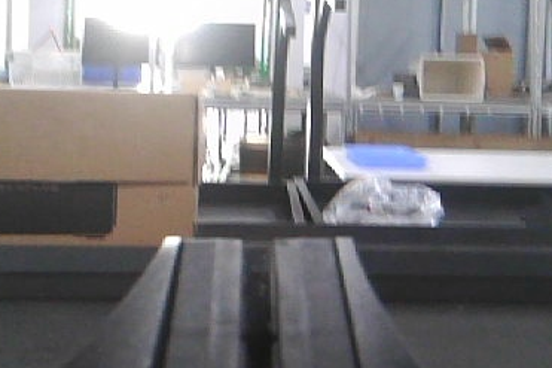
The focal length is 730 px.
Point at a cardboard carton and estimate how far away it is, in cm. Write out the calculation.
Position in the image: (26, 184)
Edge pixels: (27, 242), (28, 90)
Span in the image = sqrt((28 - 27)^2 + (242 - 90)^2) = 152 px
Actual span ≈ 22.7 cm
Distance = focal length * actual span / span in the image = 730 * 22.7 / 152 = 109.0 cm
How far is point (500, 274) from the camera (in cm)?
107.2
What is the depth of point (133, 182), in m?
1.091
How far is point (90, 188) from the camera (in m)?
1.091
